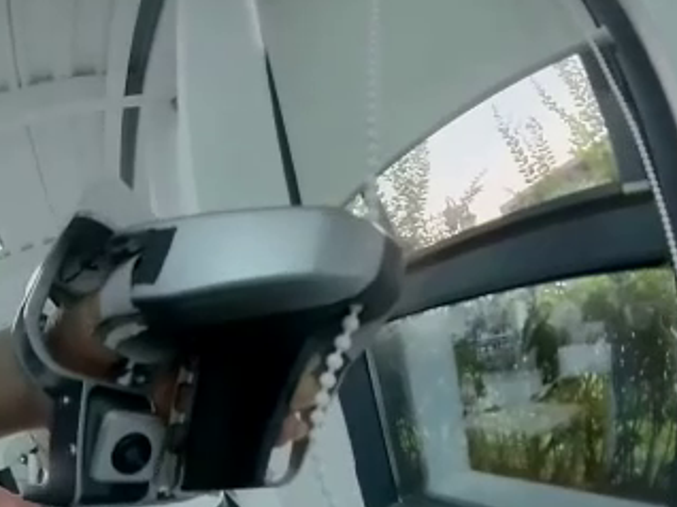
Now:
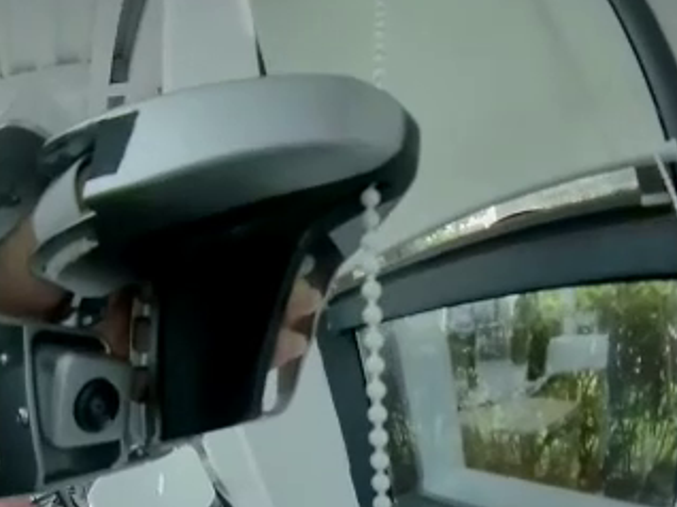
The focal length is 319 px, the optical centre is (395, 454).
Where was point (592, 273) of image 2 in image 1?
[585, 265]
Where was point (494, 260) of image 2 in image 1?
[498, 253]
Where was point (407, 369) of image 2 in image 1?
[414, 374]
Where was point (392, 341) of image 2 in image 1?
[399, 345]
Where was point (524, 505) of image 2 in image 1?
[529, 505]
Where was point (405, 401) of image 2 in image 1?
[412, 408]
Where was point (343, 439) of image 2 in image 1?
[351, 438]
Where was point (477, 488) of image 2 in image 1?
[483, 489]
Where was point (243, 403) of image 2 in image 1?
moved
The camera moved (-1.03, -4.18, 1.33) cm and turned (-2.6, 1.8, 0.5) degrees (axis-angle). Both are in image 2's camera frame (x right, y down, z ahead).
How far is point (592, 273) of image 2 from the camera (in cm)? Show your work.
In image 1: (585, 265)
Lens distortion: too large to triangulate
Depth by eye ≈ 33.8 cm
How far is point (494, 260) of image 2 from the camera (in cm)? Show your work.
In image 1: (498, 253)
Lens distortion: too large to triangulate
Depth by eye ≈ 42.1 cm
